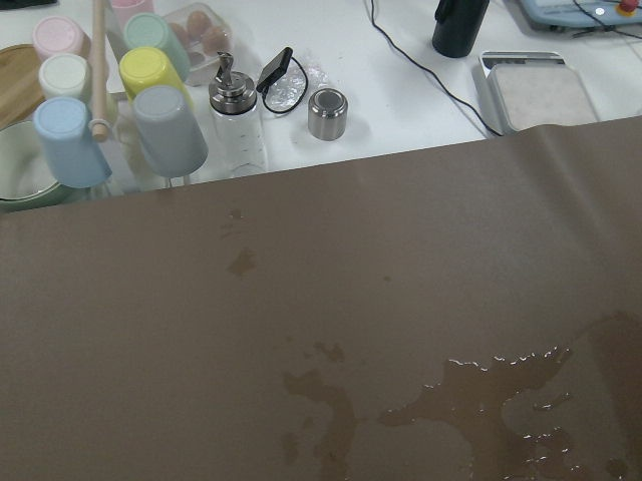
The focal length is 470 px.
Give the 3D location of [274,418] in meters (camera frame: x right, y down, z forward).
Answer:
(-0.041, 0.152, 0.406)

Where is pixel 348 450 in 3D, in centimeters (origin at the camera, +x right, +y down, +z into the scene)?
(2.3, 17.6, 39.6)

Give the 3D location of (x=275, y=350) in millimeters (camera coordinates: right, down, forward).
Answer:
(-43, 100, 434)

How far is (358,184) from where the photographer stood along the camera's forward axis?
527mm

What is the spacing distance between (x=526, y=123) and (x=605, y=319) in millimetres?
327

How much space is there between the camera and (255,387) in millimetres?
417

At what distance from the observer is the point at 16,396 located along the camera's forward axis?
15.94 inches

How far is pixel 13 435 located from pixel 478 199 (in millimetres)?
503

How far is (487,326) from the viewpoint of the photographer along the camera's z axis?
454 mm

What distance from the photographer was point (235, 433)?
39.8cm

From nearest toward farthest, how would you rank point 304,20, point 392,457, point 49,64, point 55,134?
point 392,457 < point 55,134 < point 49,64 < point 304,20

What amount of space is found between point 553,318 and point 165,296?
382 millimetres

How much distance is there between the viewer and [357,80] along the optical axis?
29.69 inches

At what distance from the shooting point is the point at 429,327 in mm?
451

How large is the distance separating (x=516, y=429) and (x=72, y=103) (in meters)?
0.538

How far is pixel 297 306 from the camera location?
45.6 cm

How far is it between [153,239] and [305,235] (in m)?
0.156

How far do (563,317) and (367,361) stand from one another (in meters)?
0.202

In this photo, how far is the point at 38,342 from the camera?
42.8cm

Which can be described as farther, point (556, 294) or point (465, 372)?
point (556, 294)

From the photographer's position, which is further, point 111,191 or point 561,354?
point 111,191

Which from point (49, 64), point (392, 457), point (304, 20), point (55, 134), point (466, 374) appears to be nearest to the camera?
point (392, 457)

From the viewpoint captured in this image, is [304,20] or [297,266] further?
[304,20]
